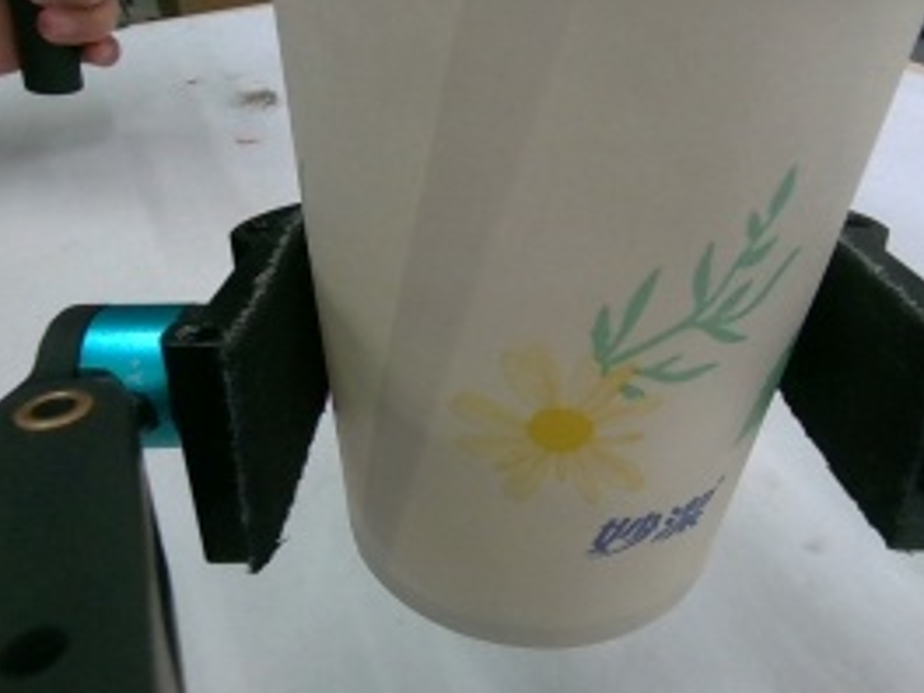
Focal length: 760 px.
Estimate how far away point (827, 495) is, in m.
0.188
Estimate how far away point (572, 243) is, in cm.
6.3
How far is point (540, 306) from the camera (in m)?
0.066
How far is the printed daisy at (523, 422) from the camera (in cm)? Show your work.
Actual size ≈ 1.5 cm
Opposite edges: (462, 420), (623, 427)
Size in the image = sqrt((623 - 462)^2 + (427 - 420)^2) = 161 px
Distance from the camera = focal length * actual size / size in the image = 760 * 1.5 / 161 = 7.1 cm
